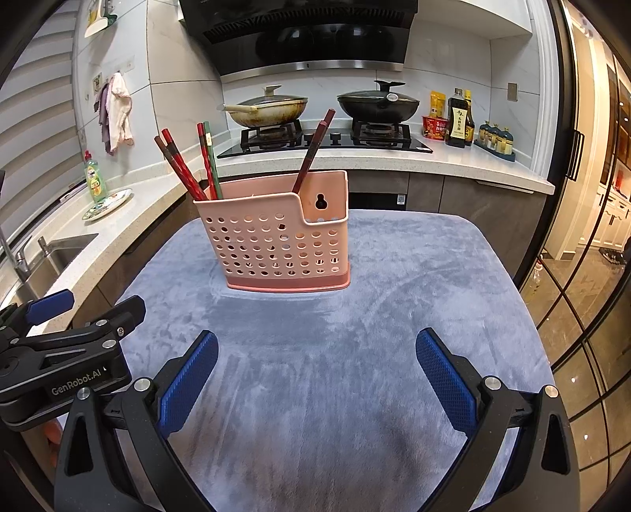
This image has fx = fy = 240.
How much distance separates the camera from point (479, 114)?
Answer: 92.1 cm
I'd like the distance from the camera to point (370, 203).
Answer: 75.3 cm
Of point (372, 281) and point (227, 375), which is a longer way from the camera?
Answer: Point (372, 281)
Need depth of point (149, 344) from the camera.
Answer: 27.2 cm
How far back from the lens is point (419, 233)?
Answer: 42.2 cm
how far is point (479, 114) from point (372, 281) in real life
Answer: 130.3 cm
